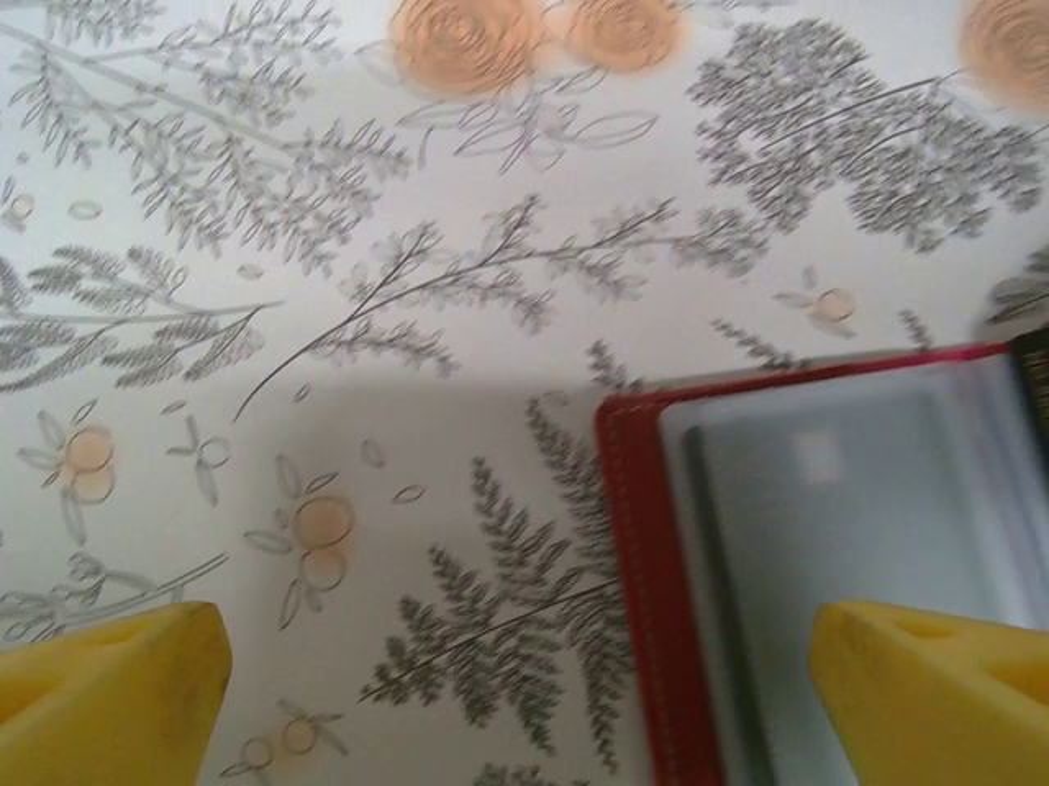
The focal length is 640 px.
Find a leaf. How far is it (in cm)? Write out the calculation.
Pixel: (617, 130)
Edges: (579, 142), (657, 116)
Span in pixels = √((657 - 579)² + (142 - 116)²) = 82 px
Real span ≈ 2.1 cm
Depth = focal length · real span / span in pixels = 640 · 2.1 / 82 = 16.4 cm
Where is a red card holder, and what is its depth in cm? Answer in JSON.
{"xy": [679, 719], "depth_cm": 12.5}
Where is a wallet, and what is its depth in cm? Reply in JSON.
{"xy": [774, 498], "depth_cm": 13.7}
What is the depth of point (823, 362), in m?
0.14
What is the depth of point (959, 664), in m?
0.07
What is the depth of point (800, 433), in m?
0.14
